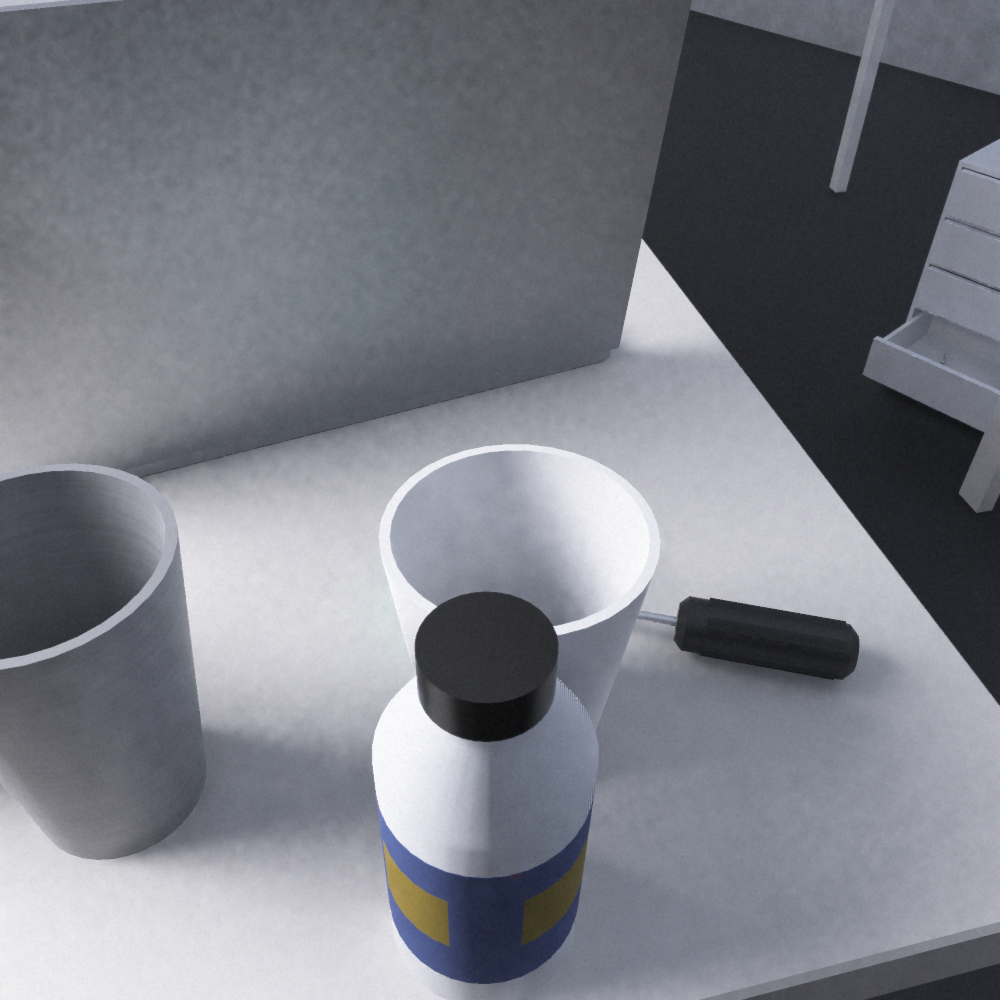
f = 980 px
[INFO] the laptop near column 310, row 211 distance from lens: 36.2 cm.
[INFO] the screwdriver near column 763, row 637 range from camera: 33.5 cm.
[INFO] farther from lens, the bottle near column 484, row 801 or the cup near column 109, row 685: The cup.
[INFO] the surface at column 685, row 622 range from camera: 34.1 cm.
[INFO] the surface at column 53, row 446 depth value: 38.9 cm.
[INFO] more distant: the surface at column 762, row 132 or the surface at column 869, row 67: The surface at column 762, row 132.
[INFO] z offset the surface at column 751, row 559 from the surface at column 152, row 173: 6.3 cm.
